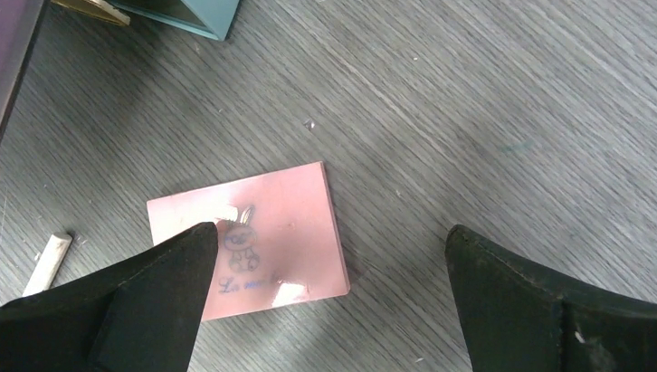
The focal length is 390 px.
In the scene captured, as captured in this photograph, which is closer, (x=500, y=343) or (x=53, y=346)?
(x=53, y=346)

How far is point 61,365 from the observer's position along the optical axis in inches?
2.64

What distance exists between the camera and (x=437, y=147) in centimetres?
15.5

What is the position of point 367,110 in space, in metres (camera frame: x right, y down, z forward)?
(0.016, -0.030, 0.159)

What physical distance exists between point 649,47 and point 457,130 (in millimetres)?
79

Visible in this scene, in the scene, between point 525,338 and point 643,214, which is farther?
point 643,214

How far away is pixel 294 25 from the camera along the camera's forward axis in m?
0.164

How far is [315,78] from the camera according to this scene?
0.162 meters

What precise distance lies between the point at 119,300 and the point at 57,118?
5.24 inches

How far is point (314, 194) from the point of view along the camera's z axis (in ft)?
0.491

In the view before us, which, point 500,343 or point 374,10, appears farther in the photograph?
point 374,10

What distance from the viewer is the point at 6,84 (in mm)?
89

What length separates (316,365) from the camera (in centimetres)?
15.7

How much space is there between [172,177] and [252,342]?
3.03 inches

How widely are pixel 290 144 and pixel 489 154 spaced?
3.14 inches

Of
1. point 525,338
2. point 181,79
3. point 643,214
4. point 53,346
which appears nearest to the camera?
point 53,346

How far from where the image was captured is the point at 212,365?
0.536ft

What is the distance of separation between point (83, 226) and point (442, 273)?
15.5 centimetres

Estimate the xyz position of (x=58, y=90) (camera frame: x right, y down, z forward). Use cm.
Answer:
(-12.2, -4.3, 17.8)

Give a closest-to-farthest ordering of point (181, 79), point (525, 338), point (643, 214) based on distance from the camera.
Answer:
point (525, 338) → point (643, 214) → point (181, 79)

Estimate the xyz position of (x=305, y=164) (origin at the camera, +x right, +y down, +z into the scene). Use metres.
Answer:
(-0.009, -0.009, 0.161)

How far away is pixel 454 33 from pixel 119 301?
147 millimetres

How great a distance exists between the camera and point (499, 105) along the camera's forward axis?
152mm
